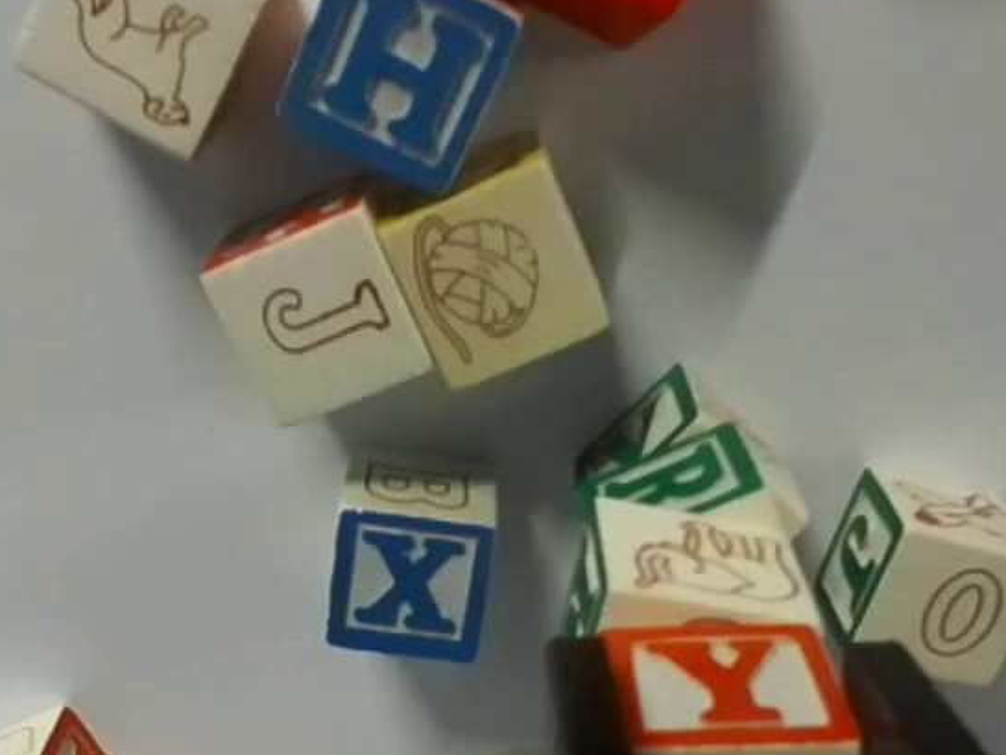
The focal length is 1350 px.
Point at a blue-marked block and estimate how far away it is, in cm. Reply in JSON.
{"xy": [394, 82], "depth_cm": 20.8}
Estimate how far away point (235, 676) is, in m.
0.293
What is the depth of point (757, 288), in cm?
25.2
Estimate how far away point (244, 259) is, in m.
0.222
